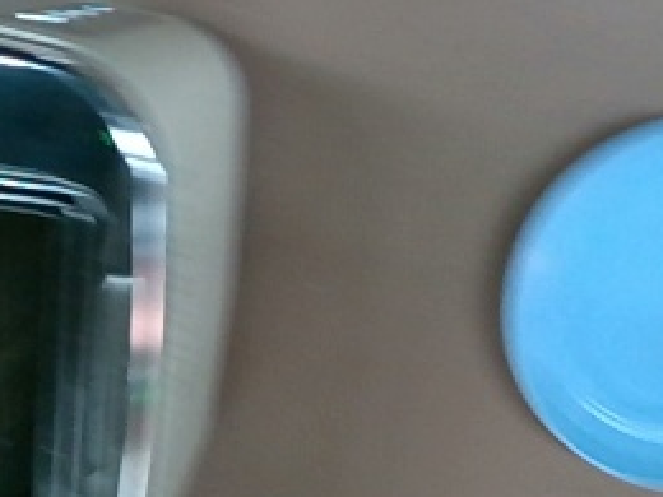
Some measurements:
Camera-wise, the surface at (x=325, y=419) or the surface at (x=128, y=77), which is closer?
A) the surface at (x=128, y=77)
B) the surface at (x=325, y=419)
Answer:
A
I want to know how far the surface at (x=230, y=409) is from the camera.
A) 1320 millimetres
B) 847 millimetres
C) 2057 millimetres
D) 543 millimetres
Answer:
D
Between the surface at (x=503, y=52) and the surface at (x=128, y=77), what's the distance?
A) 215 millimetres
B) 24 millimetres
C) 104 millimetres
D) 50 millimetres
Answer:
A
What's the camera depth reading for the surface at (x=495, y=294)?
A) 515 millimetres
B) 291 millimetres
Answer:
A
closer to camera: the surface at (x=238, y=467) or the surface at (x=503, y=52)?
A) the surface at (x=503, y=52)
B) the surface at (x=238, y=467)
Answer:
A
